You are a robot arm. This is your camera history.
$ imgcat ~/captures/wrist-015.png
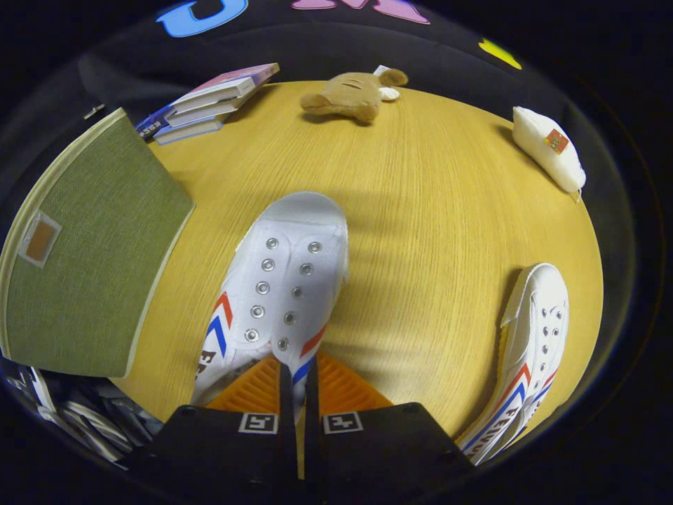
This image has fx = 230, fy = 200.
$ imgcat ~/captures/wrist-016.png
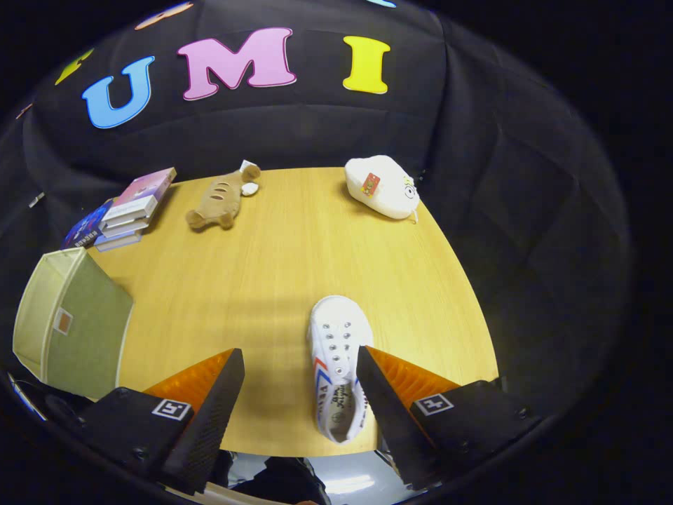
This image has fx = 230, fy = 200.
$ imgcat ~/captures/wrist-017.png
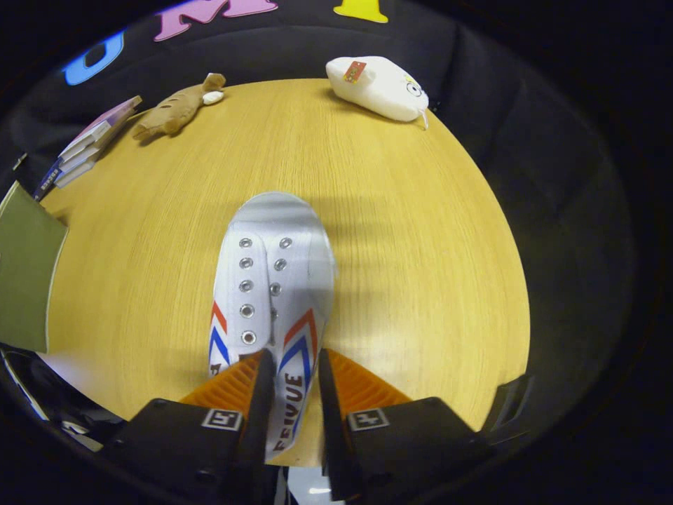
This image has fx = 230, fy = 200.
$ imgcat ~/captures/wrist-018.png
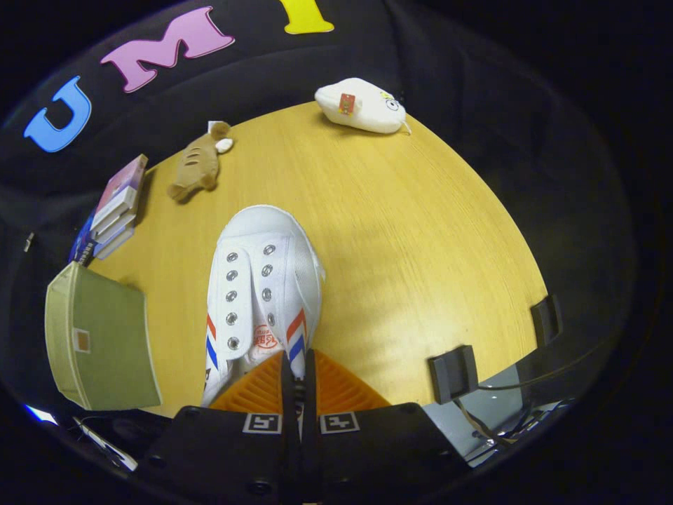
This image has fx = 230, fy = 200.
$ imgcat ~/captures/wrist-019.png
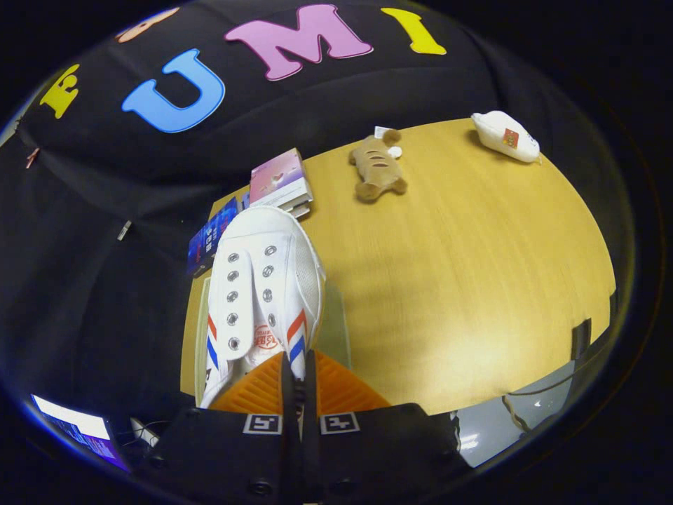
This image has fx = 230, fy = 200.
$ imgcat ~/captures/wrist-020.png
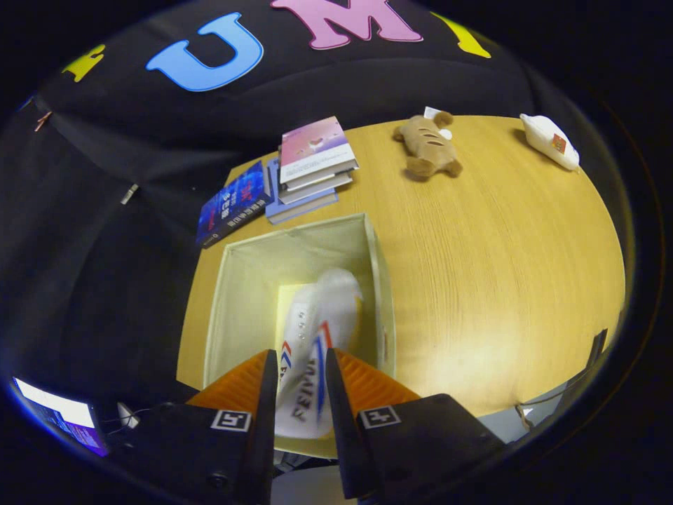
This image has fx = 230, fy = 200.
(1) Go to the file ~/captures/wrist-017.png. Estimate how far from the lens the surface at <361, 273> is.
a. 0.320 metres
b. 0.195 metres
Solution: b. 0.195 metres
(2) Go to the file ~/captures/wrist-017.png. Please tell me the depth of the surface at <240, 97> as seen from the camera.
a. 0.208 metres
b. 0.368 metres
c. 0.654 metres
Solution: b. 0.368 metres
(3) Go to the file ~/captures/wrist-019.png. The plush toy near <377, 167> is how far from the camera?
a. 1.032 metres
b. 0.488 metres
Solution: b. 0.488 metres
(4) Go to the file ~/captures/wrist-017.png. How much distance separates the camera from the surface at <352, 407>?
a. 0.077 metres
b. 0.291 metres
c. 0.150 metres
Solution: a. 0.077 metres
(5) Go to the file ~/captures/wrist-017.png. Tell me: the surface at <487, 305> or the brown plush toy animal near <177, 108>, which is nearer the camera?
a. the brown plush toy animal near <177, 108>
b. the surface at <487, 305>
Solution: b. the surface at <487, 305>
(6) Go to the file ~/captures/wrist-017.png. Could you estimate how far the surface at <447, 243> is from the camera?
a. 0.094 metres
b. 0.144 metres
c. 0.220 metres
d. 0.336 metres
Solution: c. 0.220 metres
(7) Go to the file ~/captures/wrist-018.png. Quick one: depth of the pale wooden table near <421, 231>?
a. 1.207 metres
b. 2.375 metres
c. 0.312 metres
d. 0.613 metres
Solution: c. 0.312 metres
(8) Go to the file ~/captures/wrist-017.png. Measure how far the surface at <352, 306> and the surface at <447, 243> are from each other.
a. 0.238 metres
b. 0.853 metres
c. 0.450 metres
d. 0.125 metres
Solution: d. 0.125 metres
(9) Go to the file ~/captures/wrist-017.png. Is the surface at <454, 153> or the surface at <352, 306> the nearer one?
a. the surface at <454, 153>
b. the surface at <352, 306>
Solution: b. the surface at <352, 306>
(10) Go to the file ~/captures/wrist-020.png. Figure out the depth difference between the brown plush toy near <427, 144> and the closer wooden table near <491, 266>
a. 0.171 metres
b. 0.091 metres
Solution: b. 0.091 metres
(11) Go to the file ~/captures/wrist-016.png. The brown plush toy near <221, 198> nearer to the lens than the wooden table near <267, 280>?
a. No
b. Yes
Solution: a. No
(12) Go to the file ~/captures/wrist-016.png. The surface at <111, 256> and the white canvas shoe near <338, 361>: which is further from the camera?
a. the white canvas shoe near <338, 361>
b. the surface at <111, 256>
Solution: b. the surface at <111, 256>
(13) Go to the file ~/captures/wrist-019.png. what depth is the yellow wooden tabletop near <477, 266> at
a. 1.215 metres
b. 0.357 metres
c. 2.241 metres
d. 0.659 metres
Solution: b. 0.357 metres
